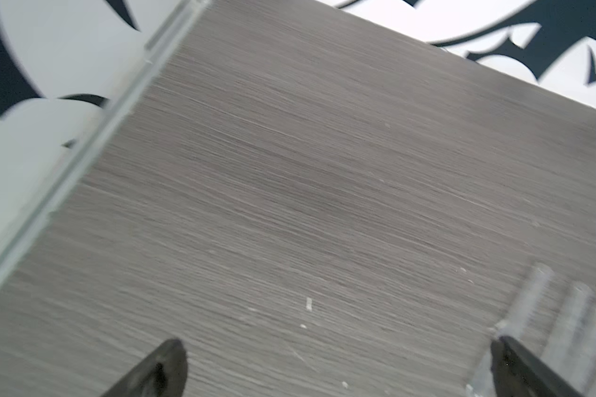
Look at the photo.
Is the tubes near (576, 321) left or right of the robot hand?

right

Report the depth value at the tubes near (576, 321). Answer in millimetres. Leave out the unit.

318

